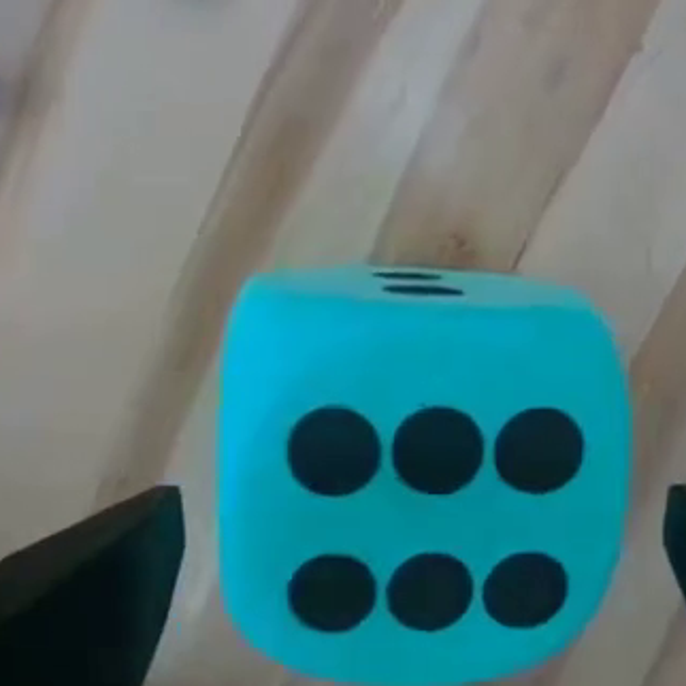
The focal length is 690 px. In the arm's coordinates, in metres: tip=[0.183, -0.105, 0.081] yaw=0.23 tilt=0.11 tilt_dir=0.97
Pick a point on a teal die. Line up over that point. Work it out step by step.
Teal die: at (418, 480)
Going straight down, the gripper lands at: (414, 467)
Error right in the image ≈ 0.001 m
Error up in the image ≈ -0.002 m
Image right, in the arm's axes = (cos(yaw), sin(yaw)) = (cos(0.23), sin(0.23)) = (0.974, 0.228)
Image up, in the arm's axes = (-sin(yaw), cos(yaw)) = (-0.228, 0.974)
Move = error right × image right + error up × image up = 0.001 × (0.974, 0.228) + (-0.002) × (-0.228, 0.974) = (0.001, -0.002) m
Target = tip + move = (0.183, -0.105) + (0.001, -0.002) = (0.184, -0.107) m
Distance to move = √(0.001² + (-0.002)²) = 0.002 m
Already lined up (within 0.02 m)? 0.002 < 0.02, so yes
